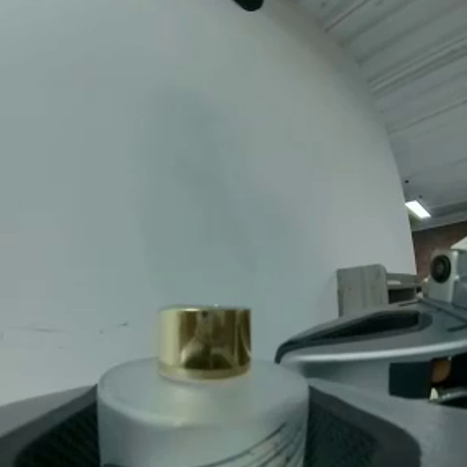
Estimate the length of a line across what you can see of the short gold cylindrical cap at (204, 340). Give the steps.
Real span: about 2.2 cm
Endpoints: (204, 306), (204, 379)
Span in pixels = 379 - 306 = 73 px
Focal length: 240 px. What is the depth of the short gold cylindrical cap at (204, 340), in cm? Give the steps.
Depth = focal length * real span / span in pixels = 240 * 2.2 / 73 = 7.2 cm
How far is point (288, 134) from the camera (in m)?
0.57
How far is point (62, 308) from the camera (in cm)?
30.1
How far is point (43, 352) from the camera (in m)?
0.28
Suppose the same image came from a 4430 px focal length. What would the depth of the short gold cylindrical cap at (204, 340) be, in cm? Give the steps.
Depth = focal length * real span / span in pixels = 4430 * 2.2 / 73 = 133.5 cm
